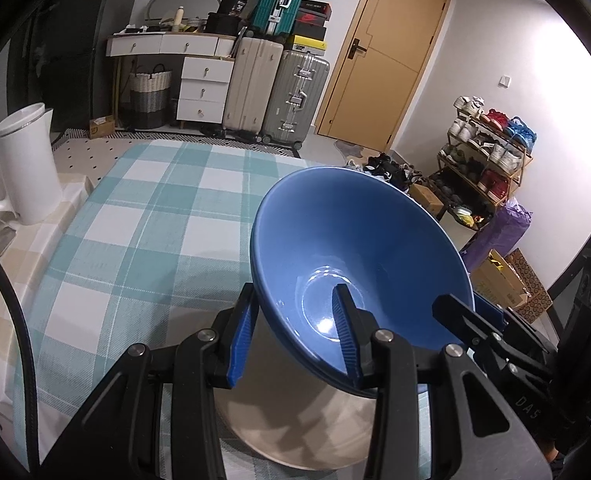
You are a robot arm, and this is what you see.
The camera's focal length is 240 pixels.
**Question:** the spot at pixel (318,153) or the spot at pixel (271,423) nearer to camera
1. the spot at pixel (271,423)
2. the spot at pixel (318,153)
**Answer:** 1.

**Question:** How far away from the viewer does the spot at pixel (323,82) sit?
1. 165 cm
2. 45 cm
3. 23 cm
4. 86 cm
**Answer:** 1.

**Question:** What's the straight distance from the spot at pixel (271,423) over to the spot at pixel (261,196)?
1. 111 cm
2. 42 cm
3. 68 cm
**Answer:** 2.

**Question:** which is nearer, the spot at pixel (485,186) or the spot at pixel (418,150)
1. the spot at pixel (418,150)
2. the spot at pixel (485,186)
**Answer:** 2.

